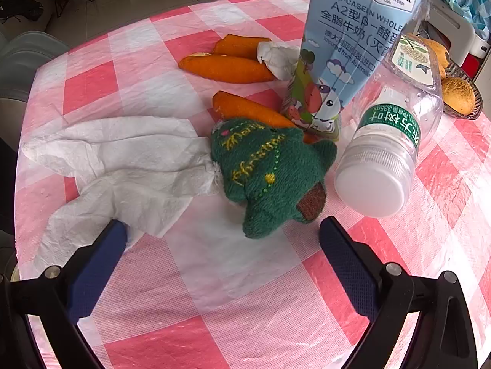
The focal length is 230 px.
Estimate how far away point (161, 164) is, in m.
0.126
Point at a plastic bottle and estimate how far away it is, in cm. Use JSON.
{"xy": [397, 113], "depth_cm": 9.2}
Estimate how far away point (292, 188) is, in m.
0.099
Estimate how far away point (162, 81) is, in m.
0.174
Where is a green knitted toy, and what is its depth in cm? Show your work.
Position in the image: (268, 166)
Edges: (222, 173), (324, 192)
Size in pixels = sqrt((324 - 222)**2 + (192 - 173)**2) = 104 px
Actual size ~ 5.0 cm
Depth = focal length * actual size / size in pixels = 230 * 5.0 / 104 = 11.1 cm
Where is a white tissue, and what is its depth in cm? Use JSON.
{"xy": [137, 171], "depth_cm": 12.0}
